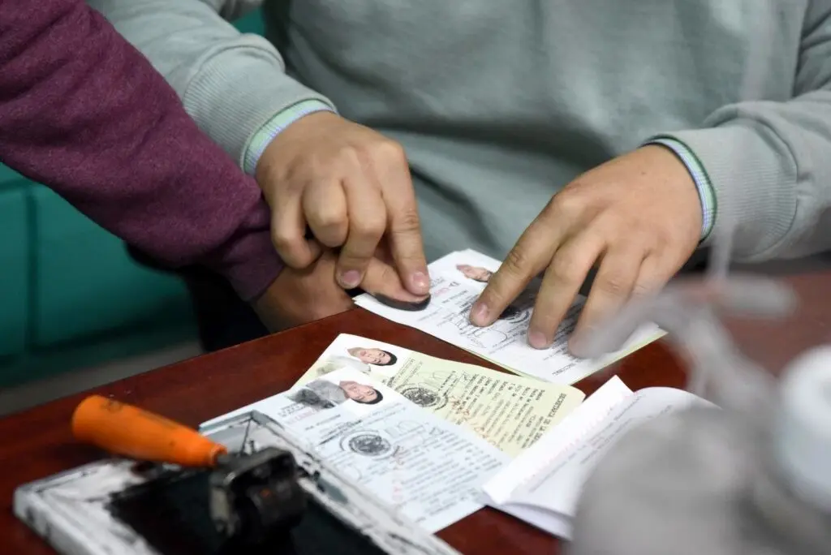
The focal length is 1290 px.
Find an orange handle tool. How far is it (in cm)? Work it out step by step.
Pixel: (140, 434)
Edge pixels: (72, 415), (226, 452)
Size in the image = √((226 − 72)² + (452 − 415)²) = 158 px
Real size ≈ 8.6 cm
Distance = focal length × real size ÷ size in the image = 1290 × 8.6 ÷ 158 = 70.2 cm
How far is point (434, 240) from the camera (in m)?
1.088
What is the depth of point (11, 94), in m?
0.846
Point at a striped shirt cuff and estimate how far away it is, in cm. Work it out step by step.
Pixel: (696, 178)
Edge pixels: (672, 137), (715, 222)
Size in the image = √((715 − 672)² + (222 − 137)²) = 95 px
Real size ≈ 6.8 cm
Distance = focal length × real size ÷ size in the image = 1290 × 6.8 ÷ 95 = 92.3 cm
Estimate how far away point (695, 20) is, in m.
1.023
